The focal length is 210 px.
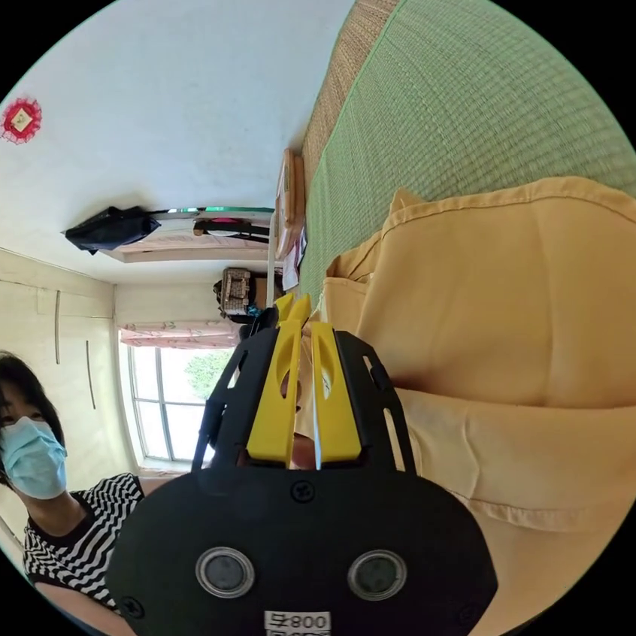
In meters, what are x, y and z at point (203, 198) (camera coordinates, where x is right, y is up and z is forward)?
(-0.662, 0.711, 1.031)

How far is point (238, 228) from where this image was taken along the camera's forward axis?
123.5 cm

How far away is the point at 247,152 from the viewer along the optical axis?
723 mm

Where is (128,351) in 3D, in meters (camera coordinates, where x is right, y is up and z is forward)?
(-3.321, -0.548, 2.783)

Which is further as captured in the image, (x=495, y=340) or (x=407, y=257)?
(x=407, y=257)

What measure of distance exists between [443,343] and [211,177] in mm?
1194

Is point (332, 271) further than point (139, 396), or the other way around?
point (139, 396)

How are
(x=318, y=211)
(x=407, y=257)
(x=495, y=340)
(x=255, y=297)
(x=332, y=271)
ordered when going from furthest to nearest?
1. (x=255, y=297)
2. (x=318, y=211)
3. (x=332, y=271)
4. (x=407, y=257)
5. (x=495, y=340)

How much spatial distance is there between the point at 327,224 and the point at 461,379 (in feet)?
1.416

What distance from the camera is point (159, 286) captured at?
2812mm

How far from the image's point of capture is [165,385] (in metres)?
2.983

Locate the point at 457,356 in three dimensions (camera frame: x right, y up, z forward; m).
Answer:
(0.092, -0.024, 0.121)

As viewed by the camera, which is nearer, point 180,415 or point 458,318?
point 458,318

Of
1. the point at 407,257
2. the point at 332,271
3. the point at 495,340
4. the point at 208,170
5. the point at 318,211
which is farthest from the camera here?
the point at 208,170

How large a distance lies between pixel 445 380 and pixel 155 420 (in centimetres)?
453.8

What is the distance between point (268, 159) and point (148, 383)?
12.977 ft

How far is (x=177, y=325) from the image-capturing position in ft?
9.348

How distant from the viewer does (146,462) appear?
267.8 centimetres

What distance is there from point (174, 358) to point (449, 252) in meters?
3.846

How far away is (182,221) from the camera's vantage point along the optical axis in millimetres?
1154

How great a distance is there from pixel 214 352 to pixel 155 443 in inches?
94.47

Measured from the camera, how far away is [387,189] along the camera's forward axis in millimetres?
224

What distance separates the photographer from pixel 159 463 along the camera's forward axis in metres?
2.768
